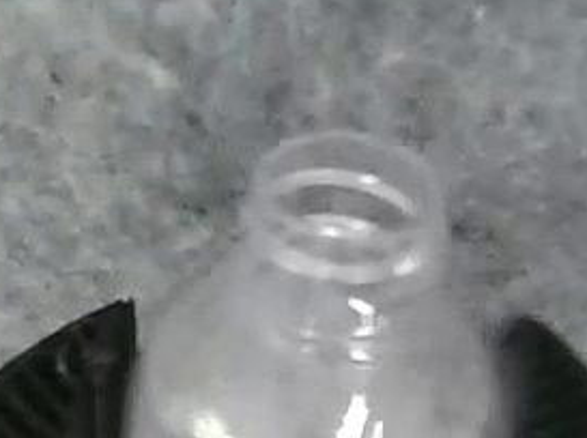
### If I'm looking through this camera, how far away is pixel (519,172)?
It's roughly 11.1 cm from the lens.

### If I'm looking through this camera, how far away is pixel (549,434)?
It's roughly 10.7 cm from the lens.

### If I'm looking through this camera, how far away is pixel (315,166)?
It's roughly 10.9 cm from the lens.

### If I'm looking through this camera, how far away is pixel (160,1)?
It's roughly 10.3 cm from the lens.

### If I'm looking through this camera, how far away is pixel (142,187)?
It's roughly 11.6 cm from the lens.

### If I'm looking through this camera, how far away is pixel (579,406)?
It's roughly 11.2 cm from the lens.

